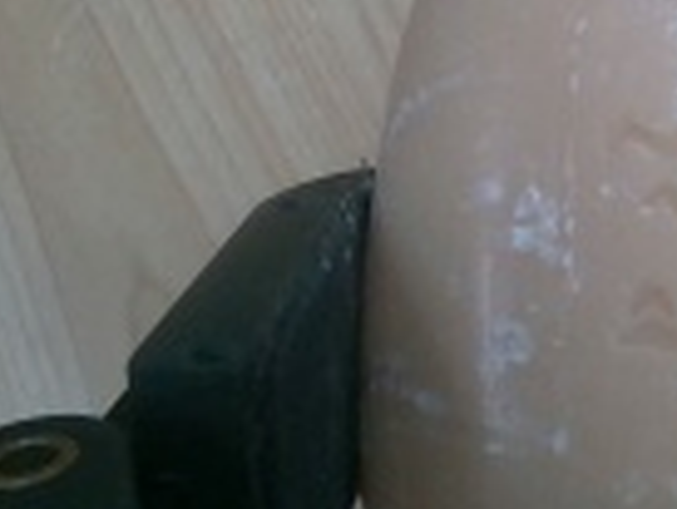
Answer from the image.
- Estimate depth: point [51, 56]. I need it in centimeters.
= 18.7
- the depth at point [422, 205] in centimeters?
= 7.8
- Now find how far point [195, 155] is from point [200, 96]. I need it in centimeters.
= 1.0
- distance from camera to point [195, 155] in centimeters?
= 17.9
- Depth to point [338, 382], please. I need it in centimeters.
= 8.2
